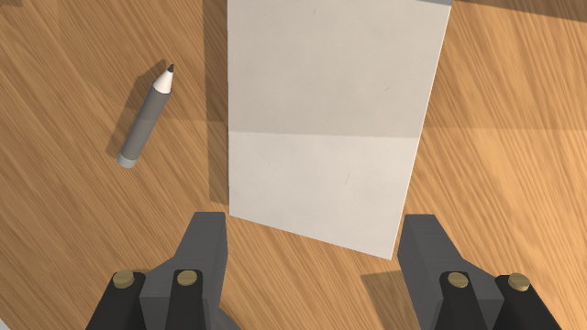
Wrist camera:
How far is the box at (328, 113) from me, looking through this camera? In centimetres, please. The box at (328, 113) appears at a camera distance of 32.7 centimeters.
How much distance separates the camera from point (231, 214)? In centimetres, please. Point (231, 214) has a depth from the camera of 40.9 centimeters.
Point (382, 327) is it farther from camera than point (361, 168)? Yes
